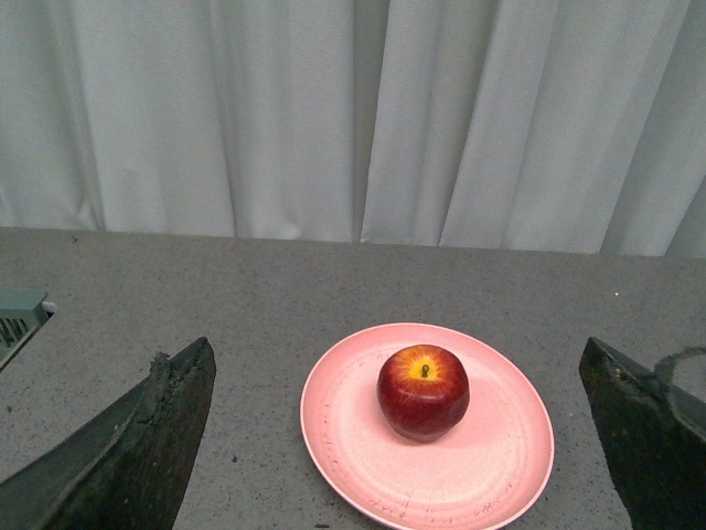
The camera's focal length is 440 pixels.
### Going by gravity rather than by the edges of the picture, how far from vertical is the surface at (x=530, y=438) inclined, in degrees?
~61°.

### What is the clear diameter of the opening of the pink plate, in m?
~0.21 meters.

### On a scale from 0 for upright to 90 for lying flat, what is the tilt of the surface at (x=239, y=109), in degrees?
~1°.

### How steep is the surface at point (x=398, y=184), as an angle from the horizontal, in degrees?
~85°.

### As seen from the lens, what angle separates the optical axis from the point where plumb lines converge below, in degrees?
~58°.

